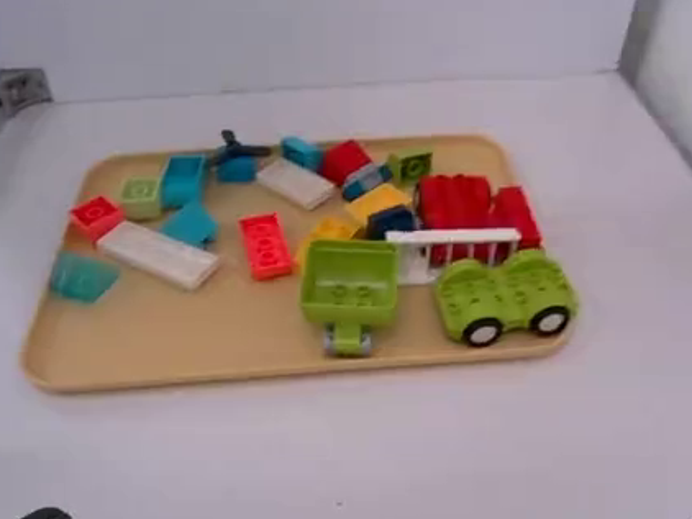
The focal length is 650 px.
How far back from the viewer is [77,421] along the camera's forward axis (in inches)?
16.24

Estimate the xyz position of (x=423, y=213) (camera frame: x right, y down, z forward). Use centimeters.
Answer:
(6.2, -3.6, 50.9)

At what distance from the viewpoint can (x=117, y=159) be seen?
615 millimetres

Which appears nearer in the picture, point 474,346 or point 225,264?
point 474,346

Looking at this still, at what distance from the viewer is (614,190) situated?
57.1 cm

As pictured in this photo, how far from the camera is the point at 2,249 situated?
0.540 meters

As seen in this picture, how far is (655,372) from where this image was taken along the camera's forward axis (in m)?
0.422

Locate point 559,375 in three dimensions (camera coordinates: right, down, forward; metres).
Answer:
(0.144, 0.078, 0.422)

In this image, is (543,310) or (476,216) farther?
(476,216)

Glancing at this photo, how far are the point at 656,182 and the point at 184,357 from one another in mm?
440

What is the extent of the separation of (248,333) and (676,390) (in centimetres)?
29.5

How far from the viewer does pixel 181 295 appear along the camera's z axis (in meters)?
0.490

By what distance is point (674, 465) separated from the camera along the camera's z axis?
36.9 cm

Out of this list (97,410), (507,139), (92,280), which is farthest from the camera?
(507,139)

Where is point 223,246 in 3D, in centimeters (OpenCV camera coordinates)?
(-9.8, -1.0, 53.0)

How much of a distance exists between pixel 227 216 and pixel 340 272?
149 mm

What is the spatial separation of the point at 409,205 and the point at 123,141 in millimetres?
309

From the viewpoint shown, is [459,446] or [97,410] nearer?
[459,446]

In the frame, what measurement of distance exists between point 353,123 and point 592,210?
10.00 inches

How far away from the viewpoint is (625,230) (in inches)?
20.89

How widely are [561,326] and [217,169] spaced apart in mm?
333

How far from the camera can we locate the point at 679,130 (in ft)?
2.129

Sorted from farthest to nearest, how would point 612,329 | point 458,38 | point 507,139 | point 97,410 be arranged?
point 458,38 > point 507,139 > point 612,329 > point 97,410
